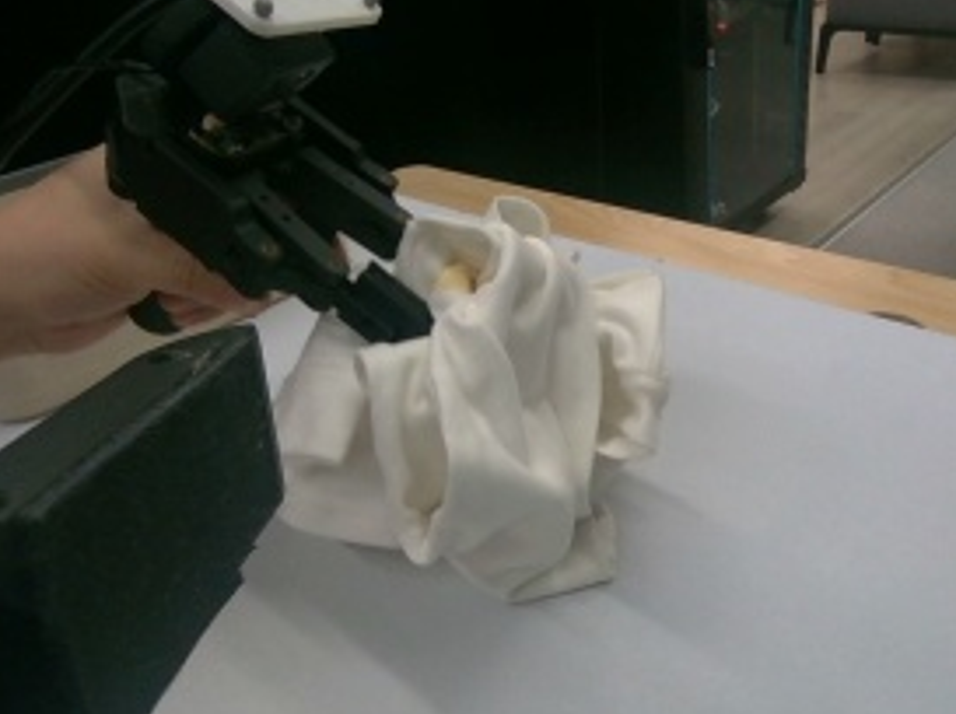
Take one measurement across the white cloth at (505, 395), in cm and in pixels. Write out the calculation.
Physical span: about 12.6 cm
Endpoints: (317, 331), (654, 447)
Span in pixels = sqrt((654 - 317)^2 + (447 - 331)^2) = 356 px
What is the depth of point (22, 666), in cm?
6.2
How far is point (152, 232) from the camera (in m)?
0.264
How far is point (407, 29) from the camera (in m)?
1.310
